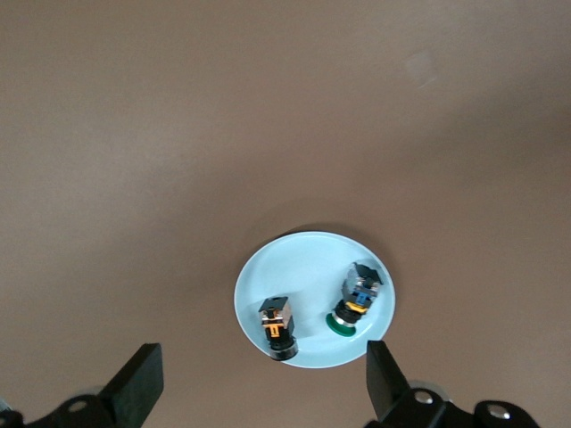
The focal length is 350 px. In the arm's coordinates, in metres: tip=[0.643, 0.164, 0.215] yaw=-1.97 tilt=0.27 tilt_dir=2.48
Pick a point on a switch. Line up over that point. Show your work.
Switch: pixel (277, 327)
Going straight down, the gripper lands at: (293, 202)
Error right in the picture: about -0.018 m
Error up in the picture: about -0.135 m
Picture right, in the arm's axes = (cos(yaw), sin(yaw)) = (cos(-1.97), sin(-1.97)) = (-0.389, -0.921)
Picture up, in the arm's axes = (-sin(yaw), cos(yaw)) = (0.921, -0.389)
Move = error right * picture right + error up * picture up = -0.018 * (-0.389, -0.921) + (-0.135) * (0.921, -0.389) = (-0.117, 0.069) m
New position = tip + move = (0.643, 0.164) + (-0.117, 0.069) = (0.526, 0.233) m
Length of the move = sqrt((-0.117)^2 + 0.069^2) = 0.136 m
Lined up already (within 0.02 m)? 0.136 >= 0.02, so no
